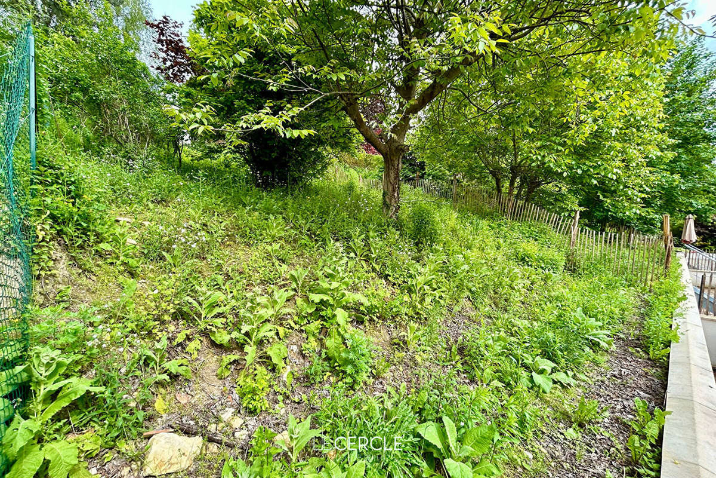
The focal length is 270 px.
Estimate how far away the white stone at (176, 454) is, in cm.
165.7
